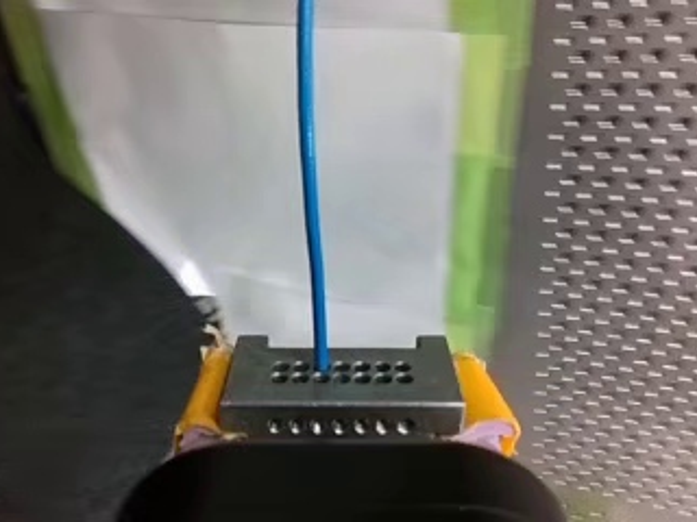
What depth would a depth sensor at the camera report for pixel <279, 296>?
(1) 64.5 cm (2) 36.4 cm
1
Guess how far pixel <138, 166> is from the lens.
(1) 62.8 cm (2) 94.2 cm (3) 41.8 cm
1
In this picture, how far from the camera is pixel <541, 212>?
(1) 46.3 cm (2) 21.1 cm (3) 9.6 cm
1
In this photo, does pixel <689, 33> lie less than 20 cm from the point the shot was taken from?
(1) Yes (2) No
2
